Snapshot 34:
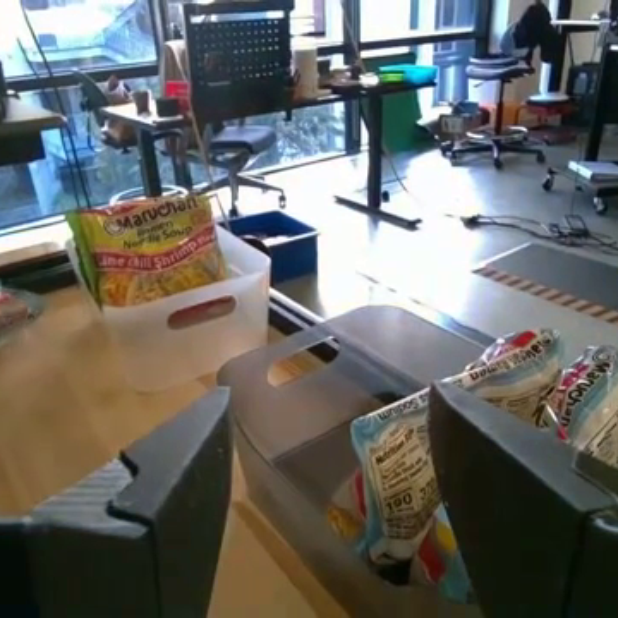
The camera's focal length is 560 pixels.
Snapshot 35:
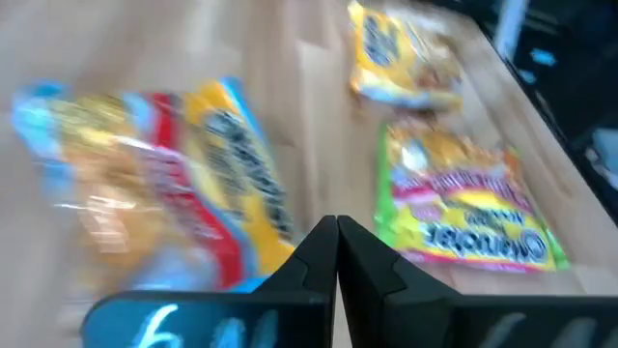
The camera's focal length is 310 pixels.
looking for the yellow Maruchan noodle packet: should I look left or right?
right
